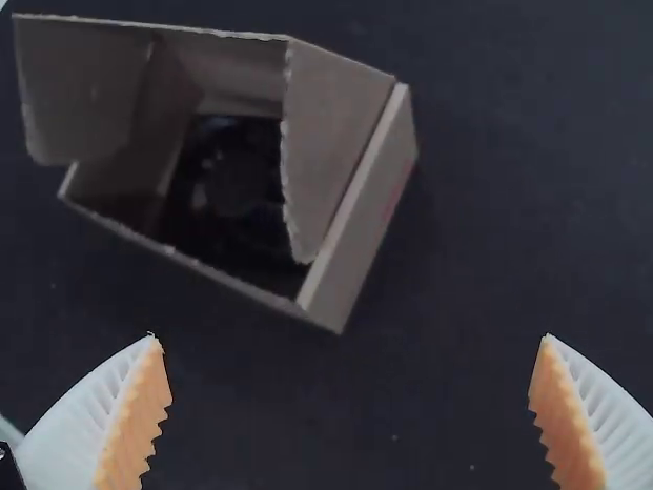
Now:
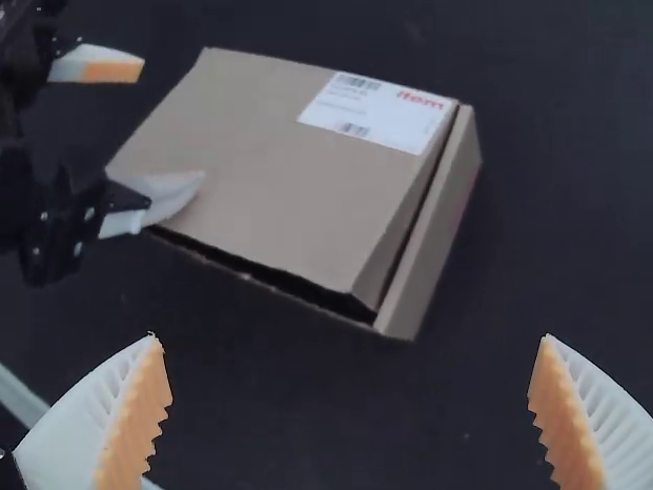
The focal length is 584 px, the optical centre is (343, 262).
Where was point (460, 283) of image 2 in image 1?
[391, 274]
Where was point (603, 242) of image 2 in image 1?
[543, 236]
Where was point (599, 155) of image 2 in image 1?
[542, 150]
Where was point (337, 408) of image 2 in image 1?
[259, 401]
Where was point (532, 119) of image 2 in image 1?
[473, 114]
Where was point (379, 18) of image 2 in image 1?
[325, 16]
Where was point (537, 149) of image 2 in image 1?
[477, 144]
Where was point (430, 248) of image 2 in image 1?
[359, 228]
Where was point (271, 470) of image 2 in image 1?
[190, 465]
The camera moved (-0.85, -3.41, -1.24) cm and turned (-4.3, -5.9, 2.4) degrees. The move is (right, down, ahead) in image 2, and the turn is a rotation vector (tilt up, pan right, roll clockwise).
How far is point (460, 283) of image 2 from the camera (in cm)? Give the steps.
Same point in image 1: (391, 274)
Lens distortion: small
Corrected for the turn = (391, 274) rotated by (4.3, 5.9, -2.4) degrees = (452, 227)
Parallax in y = 227 - 283 = -56 px
Pixels from centre = 227 - 262 = -35 px
Depth = (focal length × move down - pixels from centre × move ahead) / parallax = (584 × (-3.41) - (-35) × (-1.24)) / (-56) = (-1991.44 - 43.4) / (-56) = -2034.84 / (-56) = 36.3 cm
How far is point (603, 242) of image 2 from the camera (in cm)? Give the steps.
Same point in image 1: (543, 236)
Lens distortion: too large to triangulate
Estimated depth ≈ 33.8 cm
